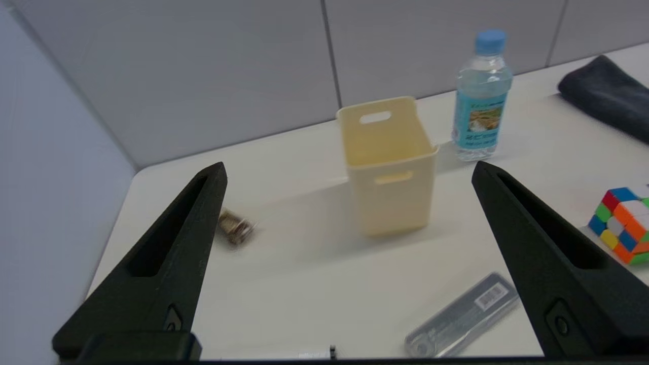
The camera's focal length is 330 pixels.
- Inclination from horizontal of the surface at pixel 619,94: 13°
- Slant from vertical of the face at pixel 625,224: 1°
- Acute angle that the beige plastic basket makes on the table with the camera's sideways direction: 86°
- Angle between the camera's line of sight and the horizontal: 43°
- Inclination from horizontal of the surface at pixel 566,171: 0°
